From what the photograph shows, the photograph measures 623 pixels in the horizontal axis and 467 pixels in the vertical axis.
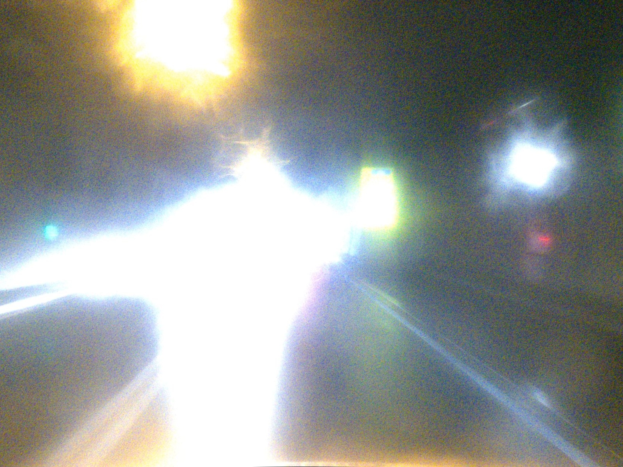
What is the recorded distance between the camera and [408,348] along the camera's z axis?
107ft

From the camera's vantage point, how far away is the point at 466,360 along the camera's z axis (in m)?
7.62

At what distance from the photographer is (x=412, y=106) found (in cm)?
3263

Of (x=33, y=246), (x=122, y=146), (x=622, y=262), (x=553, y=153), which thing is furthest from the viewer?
(x=122, y=146)

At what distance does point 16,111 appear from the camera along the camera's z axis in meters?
14.4

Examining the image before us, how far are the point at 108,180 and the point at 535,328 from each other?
17302mm

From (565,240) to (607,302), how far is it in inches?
106

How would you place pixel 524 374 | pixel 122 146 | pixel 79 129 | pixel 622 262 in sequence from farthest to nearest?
1. pixel 122 146
2. pixel 79 129
3. pixel 622 262
4. pixel 524 374

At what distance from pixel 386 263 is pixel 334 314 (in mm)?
3751

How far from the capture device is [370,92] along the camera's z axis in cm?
3269

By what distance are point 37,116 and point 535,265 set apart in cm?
1287

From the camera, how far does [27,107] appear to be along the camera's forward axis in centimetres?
1476

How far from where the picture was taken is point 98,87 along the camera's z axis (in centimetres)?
1492

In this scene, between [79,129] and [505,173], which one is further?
[79,129]

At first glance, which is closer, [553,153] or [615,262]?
[615,262]

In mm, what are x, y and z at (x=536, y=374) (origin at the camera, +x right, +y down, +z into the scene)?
(2436, 1458, 6848)

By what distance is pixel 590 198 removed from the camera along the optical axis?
516 inches

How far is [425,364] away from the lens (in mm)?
32526

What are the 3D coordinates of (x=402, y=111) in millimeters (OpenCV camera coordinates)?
(4702, -6068, 32744)

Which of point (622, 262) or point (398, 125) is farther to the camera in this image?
point (398, 125)

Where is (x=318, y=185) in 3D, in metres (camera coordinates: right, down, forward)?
(0.39, -2.42, 33.42)

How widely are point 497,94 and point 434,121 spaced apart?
19234mm

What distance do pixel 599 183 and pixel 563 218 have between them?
4.62 feet
